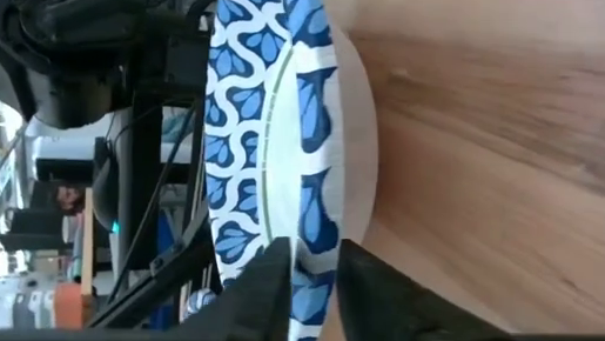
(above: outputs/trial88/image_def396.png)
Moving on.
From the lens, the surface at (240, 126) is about 204mm away.
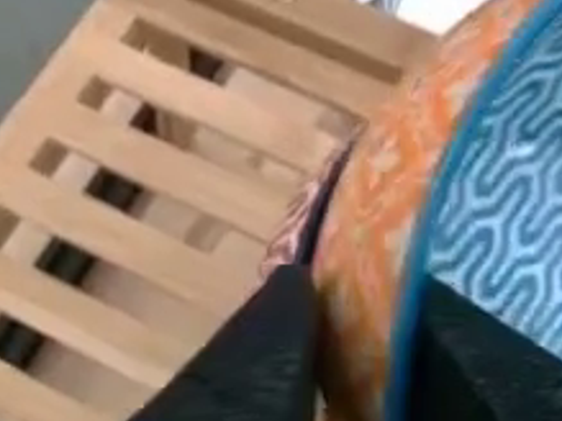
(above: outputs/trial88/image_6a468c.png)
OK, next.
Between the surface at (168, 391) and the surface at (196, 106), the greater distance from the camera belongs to the surface at (196, 106).
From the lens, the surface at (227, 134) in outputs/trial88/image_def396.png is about 204mm away.
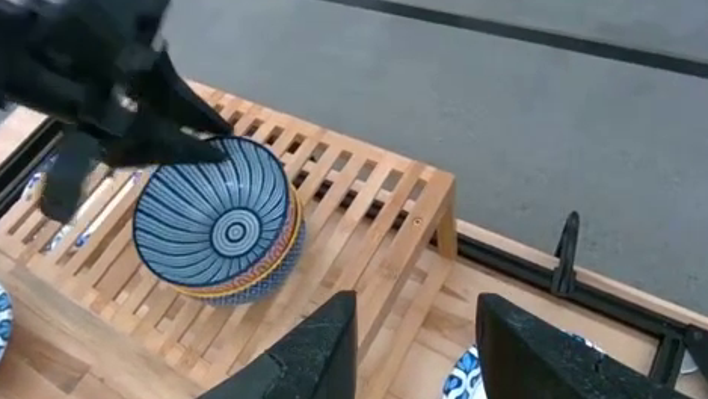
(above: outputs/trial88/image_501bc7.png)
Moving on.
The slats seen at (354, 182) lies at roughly 468mm from the camera.
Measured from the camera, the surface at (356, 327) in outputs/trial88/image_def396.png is 81mm away.
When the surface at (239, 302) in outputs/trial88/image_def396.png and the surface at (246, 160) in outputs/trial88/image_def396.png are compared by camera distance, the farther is the surface at (246, 160) in outputs/trial88/image_def396.png.
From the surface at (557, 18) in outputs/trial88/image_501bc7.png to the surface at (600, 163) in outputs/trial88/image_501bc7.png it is 730mm.
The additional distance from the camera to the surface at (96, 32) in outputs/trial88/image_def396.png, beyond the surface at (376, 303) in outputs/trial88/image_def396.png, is 173mm.
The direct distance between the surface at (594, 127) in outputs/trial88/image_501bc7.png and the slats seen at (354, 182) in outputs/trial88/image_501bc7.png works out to 1455mm.
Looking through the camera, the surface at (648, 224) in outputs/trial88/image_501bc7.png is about 1420mm away.
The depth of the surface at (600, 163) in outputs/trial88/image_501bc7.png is 1567mm.
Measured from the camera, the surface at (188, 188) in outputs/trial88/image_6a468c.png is 260mm away.
